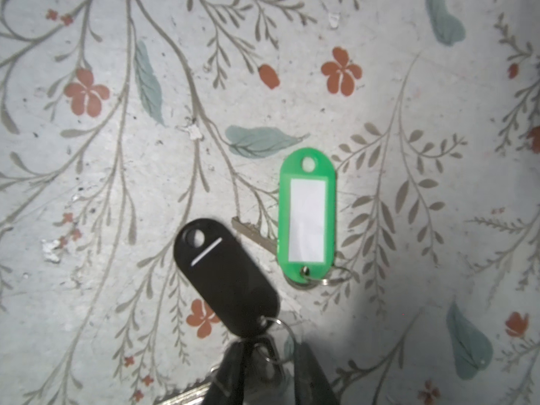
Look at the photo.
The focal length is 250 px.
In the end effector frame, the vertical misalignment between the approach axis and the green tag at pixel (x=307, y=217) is 0.043 meters up.
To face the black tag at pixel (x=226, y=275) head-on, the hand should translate 0.016 meters to the left and 0.025 meters up.
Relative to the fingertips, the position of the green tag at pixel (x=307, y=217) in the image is higher.
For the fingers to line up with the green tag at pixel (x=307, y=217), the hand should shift 0.016 meters to the right.
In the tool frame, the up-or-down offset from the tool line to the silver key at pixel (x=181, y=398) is 0.017 meters down.
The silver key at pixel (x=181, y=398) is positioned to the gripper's left.
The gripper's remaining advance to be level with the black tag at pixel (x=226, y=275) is 0.014 meters.
